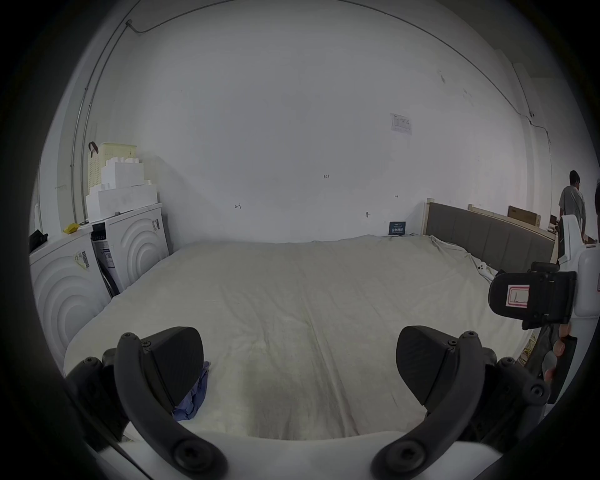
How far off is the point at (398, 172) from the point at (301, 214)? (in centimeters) 89.3 cm.
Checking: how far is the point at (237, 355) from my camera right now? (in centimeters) 37.0 cm.
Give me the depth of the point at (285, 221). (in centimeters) 128.4 cm.
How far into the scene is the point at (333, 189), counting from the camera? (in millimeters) 1252 mm.
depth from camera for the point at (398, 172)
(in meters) 1.253 m.
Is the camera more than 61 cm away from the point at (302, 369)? No.
